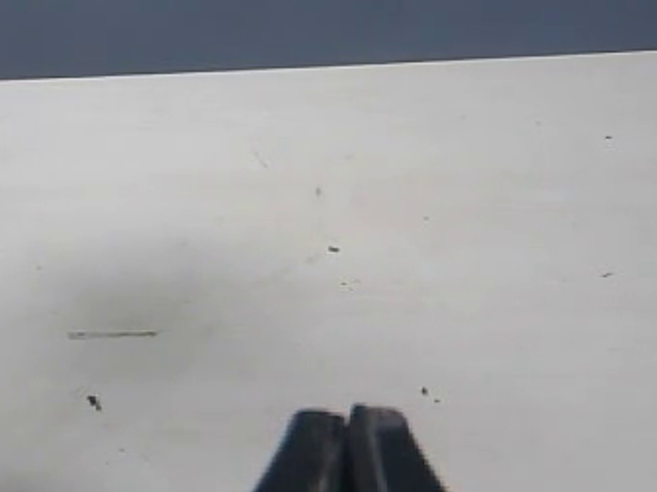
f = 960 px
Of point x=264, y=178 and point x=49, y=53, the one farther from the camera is point x=49, y=53.
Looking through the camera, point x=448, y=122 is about 22.8 inches away.
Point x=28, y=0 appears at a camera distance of 37.3 inches.
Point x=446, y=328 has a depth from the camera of 16.6 inches.
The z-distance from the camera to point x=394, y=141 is 22.3 inches.
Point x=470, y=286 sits 17.6 inches from the camera.
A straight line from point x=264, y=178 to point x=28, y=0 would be 20.5 inches long.
